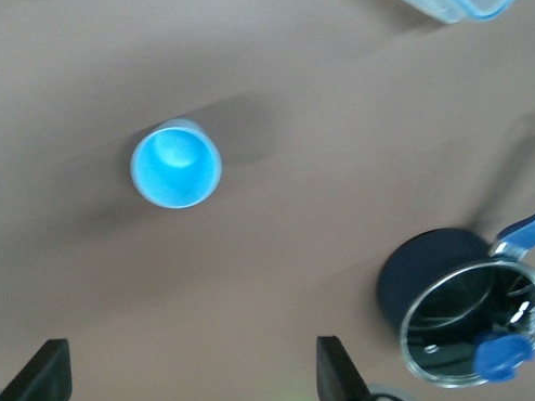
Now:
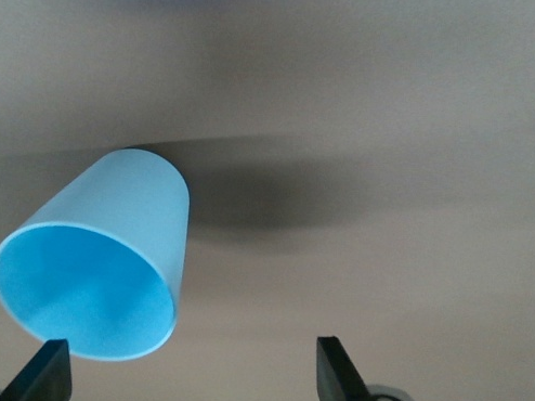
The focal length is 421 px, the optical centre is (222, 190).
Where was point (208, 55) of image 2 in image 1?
[203, 61]
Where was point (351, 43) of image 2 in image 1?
[264, 40]
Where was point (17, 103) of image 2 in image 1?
[112, 109]
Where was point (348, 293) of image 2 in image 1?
[305, 174]
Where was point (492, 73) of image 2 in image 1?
[328, 38]
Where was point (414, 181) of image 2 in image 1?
[315, 98]
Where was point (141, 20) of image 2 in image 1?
[170, 52]
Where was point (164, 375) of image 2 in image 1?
[215, 274]
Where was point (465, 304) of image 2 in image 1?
[367, 162]
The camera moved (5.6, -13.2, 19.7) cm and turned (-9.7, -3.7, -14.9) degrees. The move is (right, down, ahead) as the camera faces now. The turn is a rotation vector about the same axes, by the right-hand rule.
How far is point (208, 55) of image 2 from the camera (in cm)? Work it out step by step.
In image 1: (203, 61)
Lens distortion: small
Corrected for the turn = (203, 61) rotated by (9.7, 3.7, 14.9) degrees = (276, -19)
Parallax in y = -19 - 55 = -74 px
Pixels from centre = -19 - 190 = -209 px
Depth = (focal length × move down - pixels from centre × move ahead) / parallax = (421 × (-13.2) - (-209) × 19.7) / (-74) = (-5557.2 - (-4117.3)) / (-74) = -1439.9 / (-74) = 19.5 cm
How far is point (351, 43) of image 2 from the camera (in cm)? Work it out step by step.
In image 1: (264, 40)
Lens distortion: small
Corrected for the turn = (264, 40) rotated by (9.7, 3.7, 14.9) degrees = (346, -26)
Parallax in y = -26 - 43 = -69 px
Pixels from centre = -26 - 190 = -216 px
Depth = (focal length × move down - pixels from centre × move ahead) / parallax = (421 × (-13.2) - (-216) × 19.7) / (-69) = (-5557.2 - (-4255.2)) / (-69) = -1302 / (-69) = 18.9 cm
